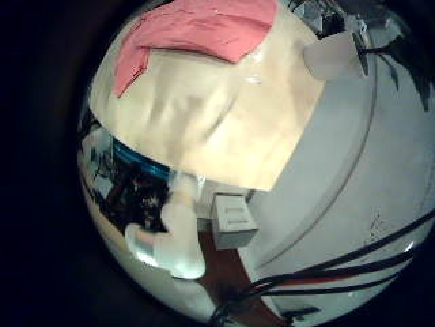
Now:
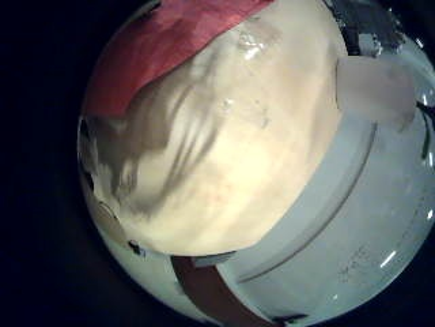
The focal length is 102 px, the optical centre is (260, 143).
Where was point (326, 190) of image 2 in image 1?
[336, 157]
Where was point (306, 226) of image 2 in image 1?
[321, 195]
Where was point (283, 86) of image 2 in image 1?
[264, 68]
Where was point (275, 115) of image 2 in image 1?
[263, 79]
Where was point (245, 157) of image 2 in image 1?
[252, 96]
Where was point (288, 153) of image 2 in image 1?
[276, 98]
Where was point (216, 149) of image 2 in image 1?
[241, 91]
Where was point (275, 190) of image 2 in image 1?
[273, 122]
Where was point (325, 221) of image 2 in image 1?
[338, 188]
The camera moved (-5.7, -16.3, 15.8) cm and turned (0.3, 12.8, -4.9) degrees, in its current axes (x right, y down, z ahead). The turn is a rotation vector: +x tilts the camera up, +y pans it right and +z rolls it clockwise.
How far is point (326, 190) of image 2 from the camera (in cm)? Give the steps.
In image 1: (336, 157)
Lens distortion: too large to triangulate
Estimated depth ≈ 56.8 cm
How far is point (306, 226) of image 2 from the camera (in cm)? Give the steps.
In image 1: (321, 195)
Lens distortion: too large to triangulate
Estimated depth ≈ 53.9 cm
